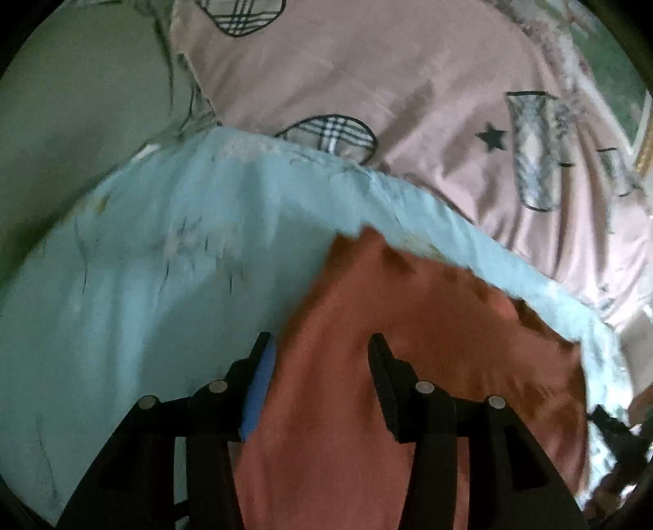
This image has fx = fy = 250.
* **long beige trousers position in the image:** Can't see any long beige trousers.
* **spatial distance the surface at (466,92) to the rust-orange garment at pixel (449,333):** 294 millimetres.
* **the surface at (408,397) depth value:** 75 millimetres.
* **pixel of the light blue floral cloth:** (163,265)
